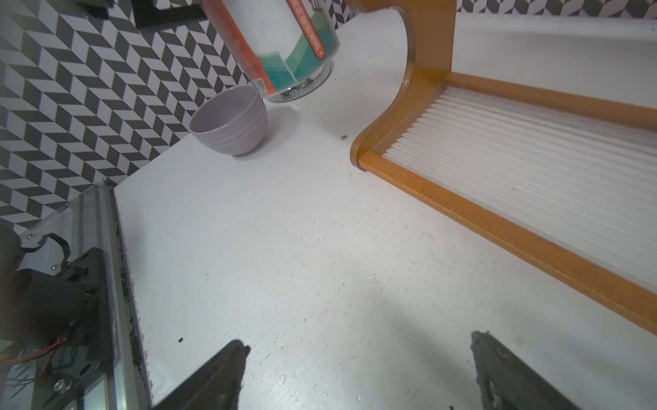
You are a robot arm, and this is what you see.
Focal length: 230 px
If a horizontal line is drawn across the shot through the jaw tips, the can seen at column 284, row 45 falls above it.
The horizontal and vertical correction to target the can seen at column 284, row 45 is 5cm to the left and 12cm up.
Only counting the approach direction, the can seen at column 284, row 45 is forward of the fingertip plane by 15cm.
